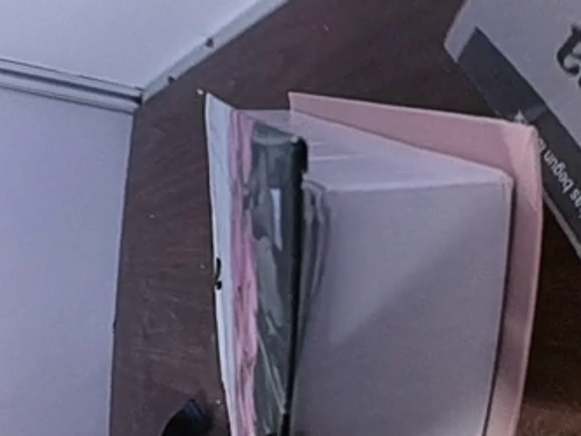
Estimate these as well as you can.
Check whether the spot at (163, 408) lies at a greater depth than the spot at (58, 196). nope
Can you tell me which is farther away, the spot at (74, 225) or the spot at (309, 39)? the spot at (74, 225)
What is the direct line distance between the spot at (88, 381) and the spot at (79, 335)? about 5.9cm
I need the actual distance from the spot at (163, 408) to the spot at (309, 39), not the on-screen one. about 34.7cm
